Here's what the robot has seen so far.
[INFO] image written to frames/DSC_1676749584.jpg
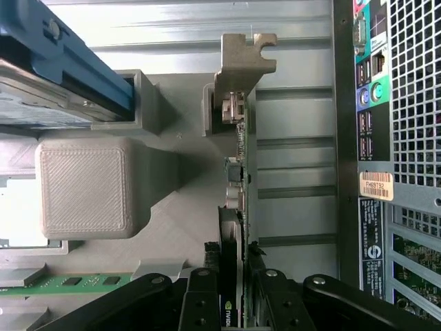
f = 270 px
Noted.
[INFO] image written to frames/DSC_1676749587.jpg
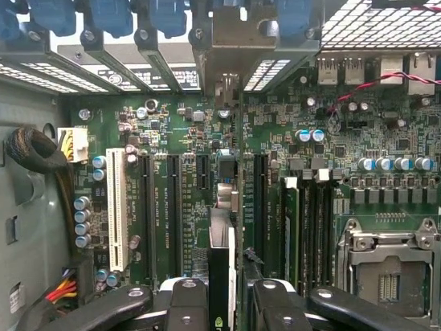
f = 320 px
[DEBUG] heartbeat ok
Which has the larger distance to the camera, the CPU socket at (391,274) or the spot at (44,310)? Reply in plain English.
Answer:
Of the two, the CPU socket at (391,274) and the spot at (44,310), the farther is the CPU socket at (391,274).
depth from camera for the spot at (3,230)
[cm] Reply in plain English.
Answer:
Relative to the camera, the spot at (3,230) sits at a depth of 16 centimeters.
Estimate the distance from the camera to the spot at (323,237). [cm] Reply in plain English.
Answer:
The spot at (323,237) is at a depth of 23 centimeters.
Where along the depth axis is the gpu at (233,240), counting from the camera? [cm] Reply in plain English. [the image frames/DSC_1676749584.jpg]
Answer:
The depth of the gpu at (233,240) is 14 centimeters.
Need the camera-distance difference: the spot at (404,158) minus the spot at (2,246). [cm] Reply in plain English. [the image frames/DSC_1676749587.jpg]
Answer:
From the viewpoint, the spot at (404,158) is farther than the spot at (2,246) by approximately 6 centimeters.
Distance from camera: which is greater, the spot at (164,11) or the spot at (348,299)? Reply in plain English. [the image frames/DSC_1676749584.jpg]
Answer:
Of the spot at (164,11) and the spot at (348,299), the one farther from the camera is the spot at (164,11).
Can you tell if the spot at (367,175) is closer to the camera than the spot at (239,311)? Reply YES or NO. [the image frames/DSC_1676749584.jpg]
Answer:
NO
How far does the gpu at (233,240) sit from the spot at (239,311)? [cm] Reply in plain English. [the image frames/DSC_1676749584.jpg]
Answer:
The segment joining the spot at (239,311) and the gpu at (233,240) has a length of 3 centimeters.
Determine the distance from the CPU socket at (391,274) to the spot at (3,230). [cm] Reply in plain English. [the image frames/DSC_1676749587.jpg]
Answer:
The actual distance between the CPU socket at (391,274) and the spot at (3,230) is close to 25 centimeters.
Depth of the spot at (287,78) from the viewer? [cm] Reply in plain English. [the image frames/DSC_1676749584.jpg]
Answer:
The camera is separated from the spot at (287,78) by 22 centimeters.
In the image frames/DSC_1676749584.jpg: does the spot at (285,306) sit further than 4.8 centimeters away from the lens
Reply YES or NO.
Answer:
YES
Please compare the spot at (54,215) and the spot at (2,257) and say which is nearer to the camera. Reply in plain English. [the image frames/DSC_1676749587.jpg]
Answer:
Comparing the spot at (54,215) and the spot at (2,257), the smaller distance from the camera belongs to the spot at (2,257).
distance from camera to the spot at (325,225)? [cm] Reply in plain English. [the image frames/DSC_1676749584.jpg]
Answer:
The distance from the camera to the spot at (325,225) comes out to 22 centimeters.
